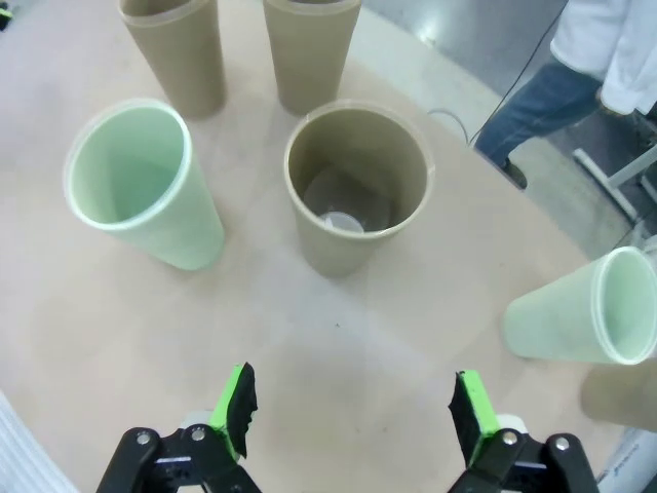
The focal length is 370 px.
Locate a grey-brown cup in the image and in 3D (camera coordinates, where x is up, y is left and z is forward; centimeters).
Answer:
(355, 189), at (5.9, -2.3, 31.4)

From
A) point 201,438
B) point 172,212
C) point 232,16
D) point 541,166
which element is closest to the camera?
point 201,438

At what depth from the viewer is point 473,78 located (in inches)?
59.99

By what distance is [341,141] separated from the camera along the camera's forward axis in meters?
0.241

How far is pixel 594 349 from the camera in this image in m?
0.205

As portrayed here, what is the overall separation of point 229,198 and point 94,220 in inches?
6.77

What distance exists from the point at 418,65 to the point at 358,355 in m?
1.577

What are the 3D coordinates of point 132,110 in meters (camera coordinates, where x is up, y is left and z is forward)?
(0.097, 0.128, 0.204)

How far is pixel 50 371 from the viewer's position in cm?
30.7

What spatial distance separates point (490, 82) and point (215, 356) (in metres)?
1.768

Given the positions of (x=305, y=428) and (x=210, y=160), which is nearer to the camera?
(x=305, y=428)

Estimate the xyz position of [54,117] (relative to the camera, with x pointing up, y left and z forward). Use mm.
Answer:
(190, 370, 373)

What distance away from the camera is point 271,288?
0.347 meters

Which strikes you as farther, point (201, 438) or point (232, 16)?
point (232, 16)

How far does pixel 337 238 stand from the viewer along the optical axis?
20.0 cm

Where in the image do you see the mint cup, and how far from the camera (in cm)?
(586, 309), 21.1 cm

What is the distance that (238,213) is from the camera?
361 mm

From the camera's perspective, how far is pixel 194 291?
13.40 inches

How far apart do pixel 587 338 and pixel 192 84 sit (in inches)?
15.96
